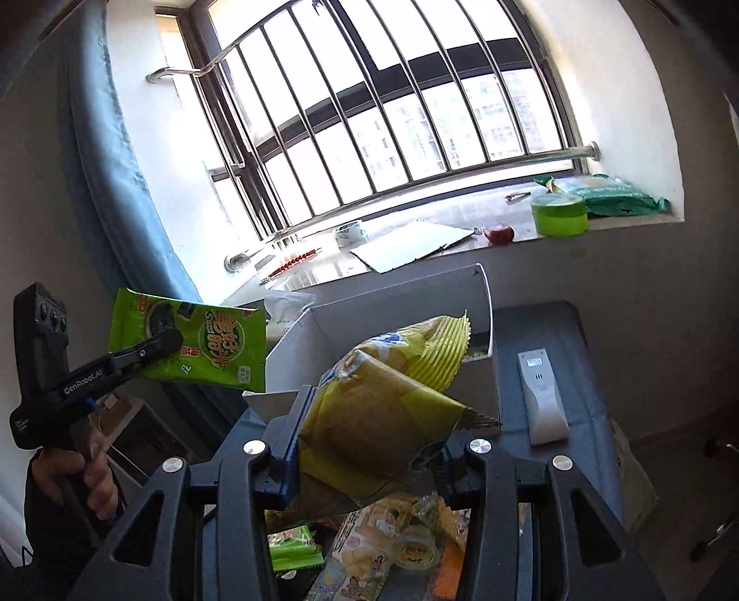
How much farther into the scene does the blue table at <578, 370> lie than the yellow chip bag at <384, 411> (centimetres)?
Roughly 21.1 cm.
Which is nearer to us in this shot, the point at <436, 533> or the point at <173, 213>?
The point at <436, 533>.
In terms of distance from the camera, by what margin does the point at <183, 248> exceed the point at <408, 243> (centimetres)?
Roughly 15.7 cm.
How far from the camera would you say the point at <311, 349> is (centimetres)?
Roughly 46.3 cm.
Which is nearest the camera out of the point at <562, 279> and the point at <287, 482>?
The point at <287, 482>.
